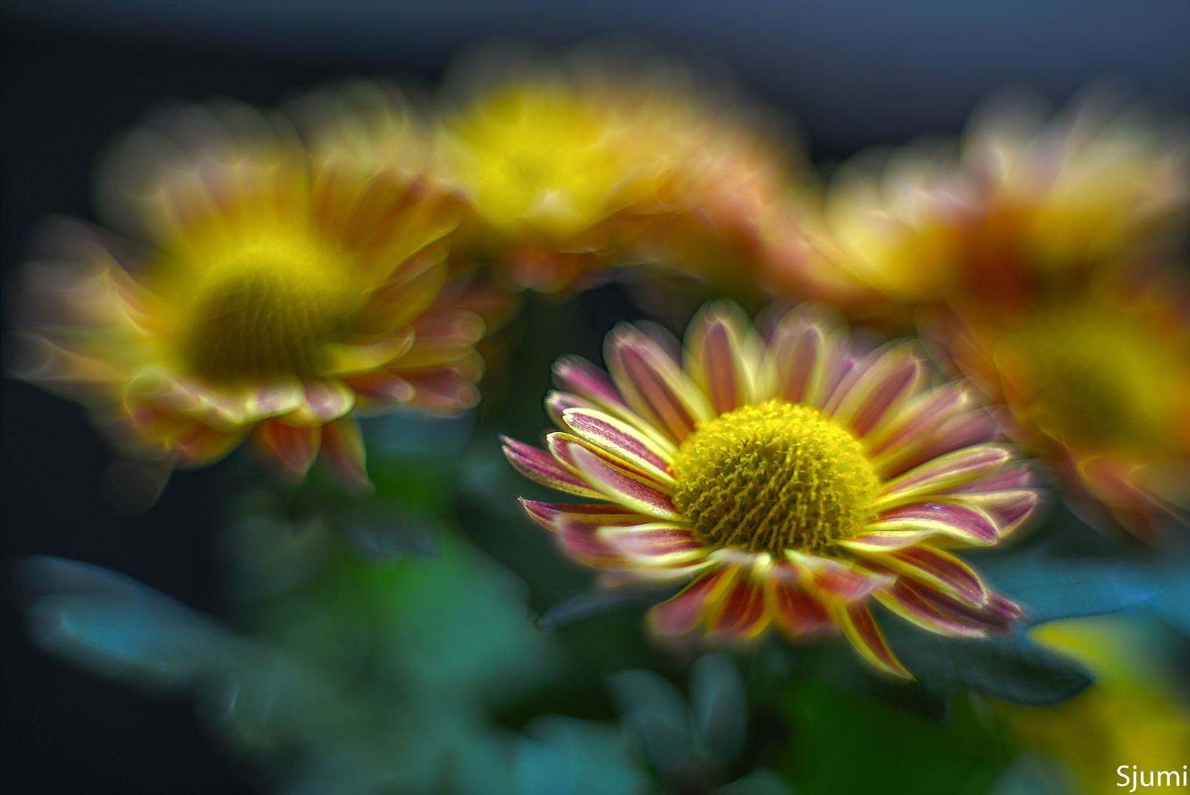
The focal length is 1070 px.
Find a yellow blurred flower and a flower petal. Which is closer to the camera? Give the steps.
Yellow blurred flower: pixel (257, 284), depth ≈ 12.4 cm
Flower petal: pixel (939, 523), depth ≈ 8.4 cm
Compare the depths: 8.4 < 12.4
Answer: flower petal
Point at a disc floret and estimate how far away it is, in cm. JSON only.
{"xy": [774, 479], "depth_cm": 9.7}
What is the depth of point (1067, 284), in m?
0.123
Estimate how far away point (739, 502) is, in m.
0.096
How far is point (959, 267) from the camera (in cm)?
11.8
